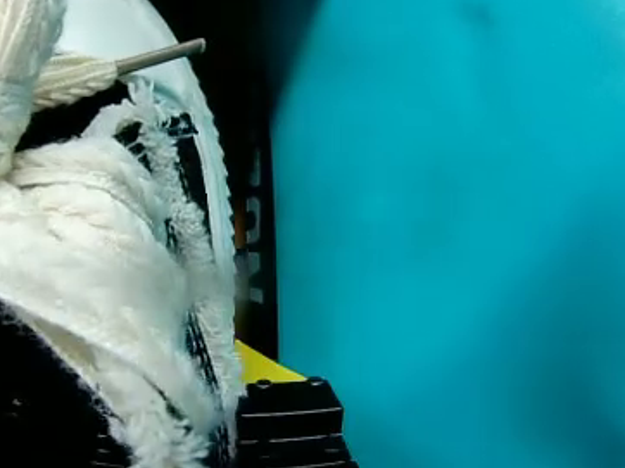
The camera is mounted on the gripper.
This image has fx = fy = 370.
Guess how far the point at 411,152 is from the lens. Give it in centimeters.
Looks like 8.9 cm.

nearer the camera? the point at 138,192 or the point at 434,339
The point at 138,192 is nearer.

When you look at this photo, can you tell me which of the two, the point at 285,213 or the point at 397,268, is positioned farther away from the camera that took it?
The point at 285,213 is deeper.

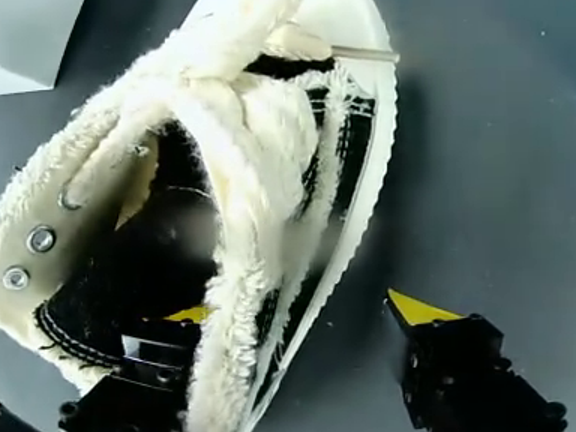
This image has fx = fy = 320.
Guess how far the point at 407,204 is from the lens. Give it in centimeters.
Looks like 13.4 cm.

nearer the camera? the point at 263,426 or the point at 168,83
The point at 168,83 is nearer.

When you look at this photo, can you tell me which of the two, the point at 485,167 or the point at 341,129, is positioned farther away from the camera that took it?
The point at 485,167 is deeper.

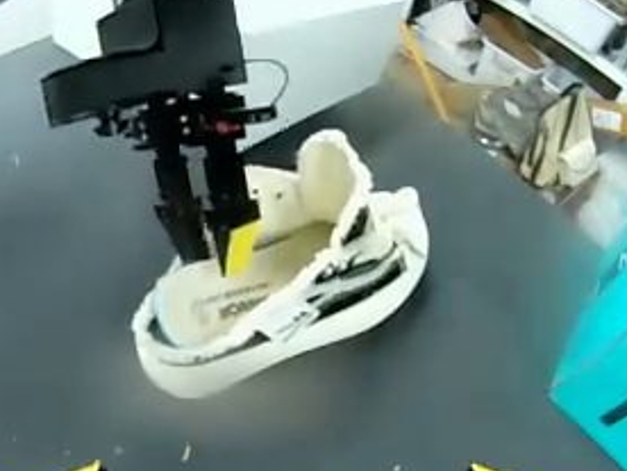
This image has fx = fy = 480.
Guess how far the point at 271,467 is from the lens. Give it in centimeters.
Looks like 29.0 cm.

nearer the camera? the point at 594,44 or the point at 103,169
The point at 103,169 is nearer.

When you look at this photo, can you tell me which of the two, the point at 619,394 or the point at 548,30, is positioned farther away from the camera that took it?
The point at 548,30 is deeper.

